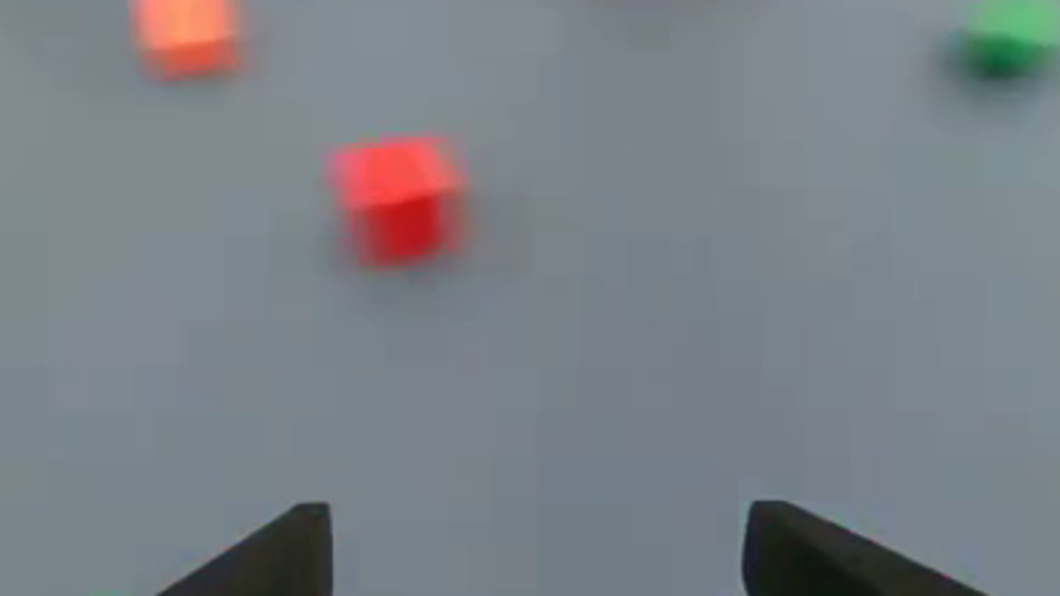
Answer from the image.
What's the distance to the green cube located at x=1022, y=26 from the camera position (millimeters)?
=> 343 millimeters
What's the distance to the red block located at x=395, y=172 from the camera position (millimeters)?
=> 292 millimeters
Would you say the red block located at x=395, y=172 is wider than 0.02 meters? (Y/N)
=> Y
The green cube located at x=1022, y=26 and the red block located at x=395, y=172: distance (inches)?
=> 9.9 inches
